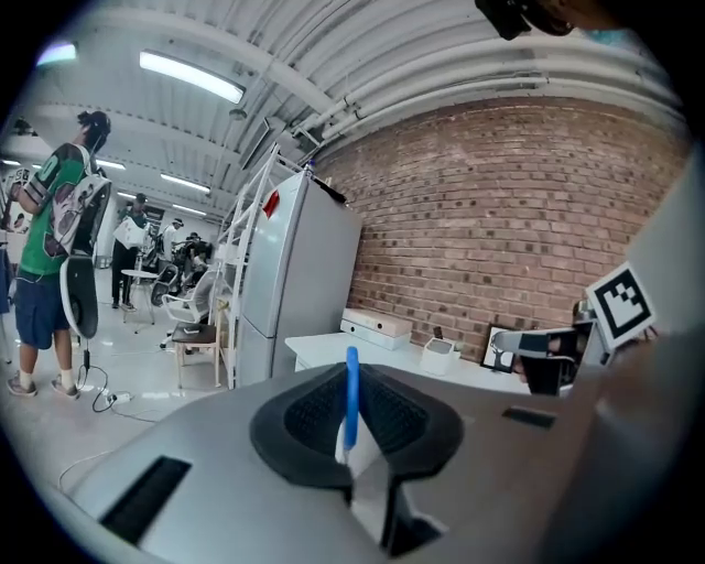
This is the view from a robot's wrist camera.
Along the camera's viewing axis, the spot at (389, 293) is 102.8cm out.
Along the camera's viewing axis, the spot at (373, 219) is 119.0cm out.
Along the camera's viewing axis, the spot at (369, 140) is 136.0cm out.
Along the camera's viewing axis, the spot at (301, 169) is 126.1cm out.
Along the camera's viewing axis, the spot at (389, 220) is 110.1cm out.
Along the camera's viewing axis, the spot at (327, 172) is 172.7cm out.
